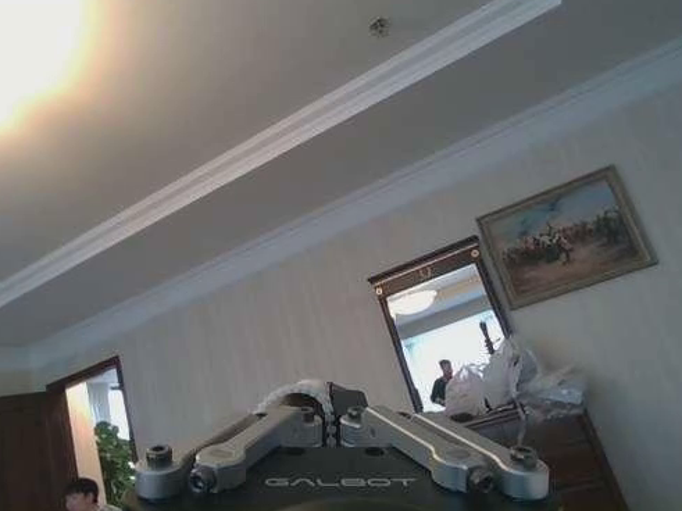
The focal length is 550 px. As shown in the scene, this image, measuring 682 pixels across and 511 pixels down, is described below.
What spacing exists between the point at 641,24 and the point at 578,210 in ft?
3.248

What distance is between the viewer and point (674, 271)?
3.042 meters

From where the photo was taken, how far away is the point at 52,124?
2.321 metres

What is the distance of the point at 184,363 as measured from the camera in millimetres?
4190

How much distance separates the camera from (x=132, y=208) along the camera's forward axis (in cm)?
325.8

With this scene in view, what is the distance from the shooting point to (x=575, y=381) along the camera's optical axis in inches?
108.78

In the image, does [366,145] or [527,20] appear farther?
[366,145]

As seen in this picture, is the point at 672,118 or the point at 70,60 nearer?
the point at 70,60

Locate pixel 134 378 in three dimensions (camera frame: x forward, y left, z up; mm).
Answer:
(4365, 1724, -1025)

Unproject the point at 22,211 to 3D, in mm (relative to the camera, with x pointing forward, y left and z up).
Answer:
(2891, 1773, 246)

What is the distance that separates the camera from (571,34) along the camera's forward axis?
279.5cm

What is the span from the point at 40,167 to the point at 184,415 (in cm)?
229.6

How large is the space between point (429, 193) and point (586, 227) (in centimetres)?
94.9

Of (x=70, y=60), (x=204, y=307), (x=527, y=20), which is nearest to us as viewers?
(x=70, y=60)

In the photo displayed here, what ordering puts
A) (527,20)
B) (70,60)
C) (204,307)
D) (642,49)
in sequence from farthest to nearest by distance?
(204,307) → (642,49) → (527,20) → (70,60)

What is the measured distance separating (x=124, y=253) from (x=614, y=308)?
2.991m

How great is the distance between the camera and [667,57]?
3226 mm

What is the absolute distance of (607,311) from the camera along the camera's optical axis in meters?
3.130

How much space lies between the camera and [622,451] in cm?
298.4

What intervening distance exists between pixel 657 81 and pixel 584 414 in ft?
6.335

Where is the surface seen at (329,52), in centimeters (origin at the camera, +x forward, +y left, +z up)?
(251.4, 5.5, 92.7)

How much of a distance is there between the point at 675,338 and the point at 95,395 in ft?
14.192

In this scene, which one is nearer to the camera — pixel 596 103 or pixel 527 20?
pixel 527 20
